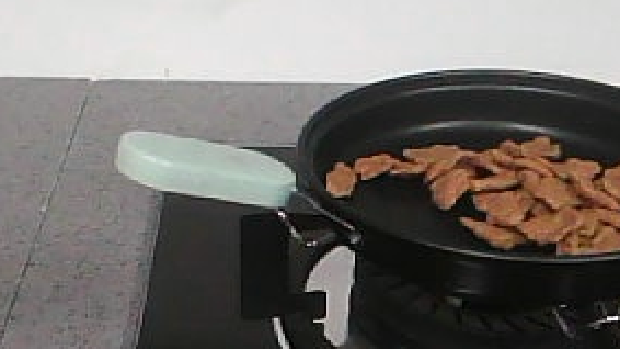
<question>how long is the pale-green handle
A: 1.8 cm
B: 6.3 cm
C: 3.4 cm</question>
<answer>B</answer>
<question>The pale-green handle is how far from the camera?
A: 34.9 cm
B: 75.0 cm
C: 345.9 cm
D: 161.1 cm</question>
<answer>A</answer>
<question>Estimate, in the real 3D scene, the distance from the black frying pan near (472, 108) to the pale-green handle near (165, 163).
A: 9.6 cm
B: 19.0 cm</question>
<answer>B</answer>
